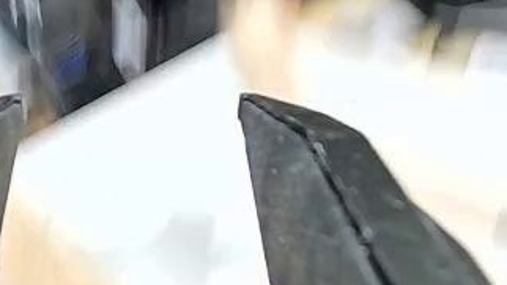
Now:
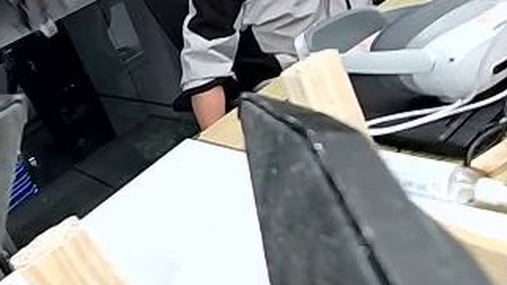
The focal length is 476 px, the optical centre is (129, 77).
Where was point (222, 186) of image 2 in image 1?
[297, 66]
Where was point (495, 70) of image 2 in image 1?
out of view
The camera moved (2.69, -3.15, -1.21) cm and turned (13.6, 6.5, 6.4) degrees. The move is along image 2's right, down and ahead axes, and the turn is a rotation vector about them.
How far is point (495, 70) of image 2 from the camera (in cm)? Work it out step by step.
Match in image 1: out of view, so can't triangulate
Estimated depth ≈ 52.9 cm
